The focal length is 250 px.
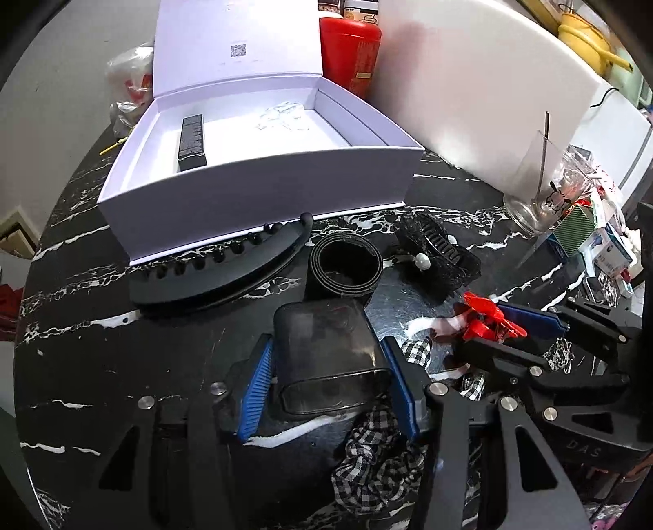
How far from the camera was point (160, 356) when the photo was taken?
11.2 cm

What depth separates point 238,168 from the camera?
121 mm

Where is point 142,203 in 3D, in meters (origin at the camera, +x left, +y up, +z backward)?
(0.103, 0.041, -0.109)

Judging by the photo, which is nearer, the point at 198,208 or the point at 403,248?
the point at 198,208

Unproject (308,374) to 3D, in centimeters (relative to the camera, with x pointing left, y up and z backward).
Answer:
(0.6, -3.5, -8.3)

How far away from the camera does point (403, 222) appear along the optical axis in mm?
165

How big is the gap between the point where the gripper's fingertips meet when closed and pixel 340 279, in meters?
0.040

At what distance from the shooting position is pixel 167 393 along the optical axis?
102 millimetres

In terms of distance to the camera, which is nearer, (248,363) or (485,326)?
(248,363)

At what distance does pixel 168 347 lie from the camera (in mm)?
116

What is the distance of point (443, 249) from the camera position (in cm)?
14.8

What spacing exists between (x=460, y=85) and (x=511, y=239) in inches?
7.56

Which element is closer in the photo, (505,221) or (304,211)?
(304,211)

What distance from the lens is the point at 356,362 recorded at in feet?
0.291

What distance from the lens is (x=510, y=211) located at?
23.0cm

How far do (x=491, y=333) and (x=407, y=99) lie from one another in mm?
313

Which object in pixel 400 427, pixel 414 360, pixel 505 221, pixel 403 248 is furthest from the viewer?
pixel 505 221

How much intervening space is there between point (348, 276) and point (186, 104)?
0.292 metres

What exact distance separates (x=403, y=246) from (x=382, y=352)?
88mm

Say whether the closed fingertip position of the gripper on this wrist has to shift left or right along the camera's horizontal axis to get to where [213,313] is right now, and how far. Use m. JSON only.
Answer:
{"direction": "left", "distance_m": 0.064}

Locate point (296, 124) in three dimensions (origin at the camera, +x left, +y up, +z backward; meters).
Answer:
(0.035, 0.182, -0.262)

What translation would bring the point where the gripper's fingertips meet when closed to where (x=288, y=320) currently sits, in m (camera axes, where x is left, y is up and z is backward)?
(0.015, 0.016, 0.026)

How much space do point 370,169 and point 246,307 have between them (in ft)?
0.393

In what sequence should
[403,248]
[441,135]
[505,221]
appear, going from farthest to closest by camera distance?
1. [441,135]
2. [505,221]
3. [403,248]

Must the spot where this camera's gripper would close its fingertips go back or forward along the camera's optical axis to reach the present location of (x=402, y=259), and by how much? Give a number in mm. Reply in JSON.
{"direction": "forward", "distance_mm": 41}

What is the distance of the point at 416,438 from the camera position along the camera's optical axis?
62 millimetres

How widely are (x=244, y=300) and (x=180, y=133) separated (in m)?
0.252
